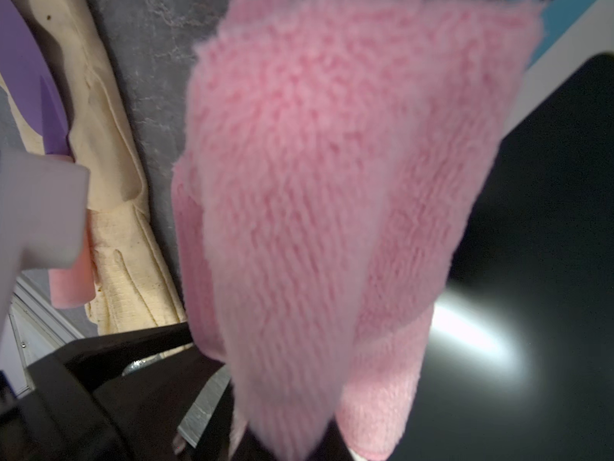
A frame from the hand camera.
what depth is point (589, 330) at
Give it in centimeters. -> About 9.1 centimeters
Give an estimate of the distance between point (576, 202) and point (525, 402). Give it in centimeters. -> About 7.2 centimeters
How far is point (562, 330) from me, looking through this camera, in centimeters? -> About 9.4 centimeters
